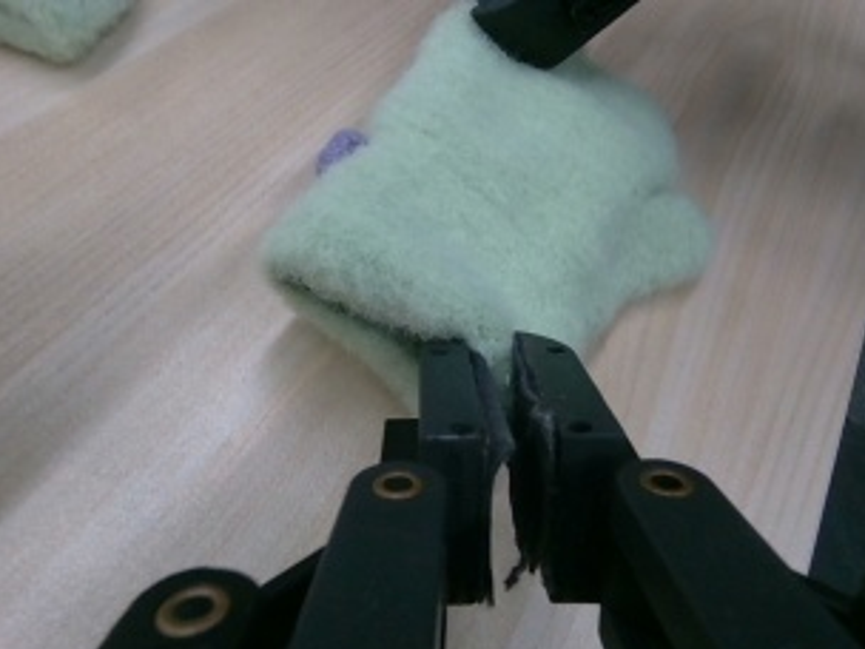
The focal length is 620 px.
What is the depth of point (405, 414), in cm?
11.1
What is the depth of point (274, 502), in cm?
10.8
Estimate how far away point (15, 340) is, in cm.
11.0
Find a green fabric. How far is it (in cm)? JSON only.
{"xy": [505, 220], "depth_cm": 11.8}
